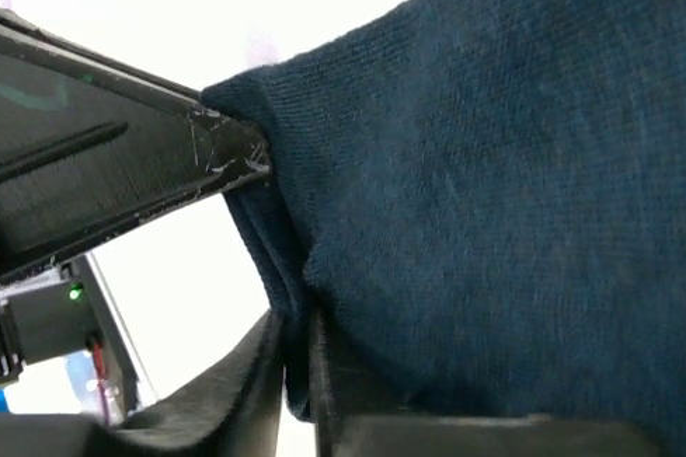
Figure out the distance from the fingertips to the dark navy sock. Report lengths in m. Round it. 0.07
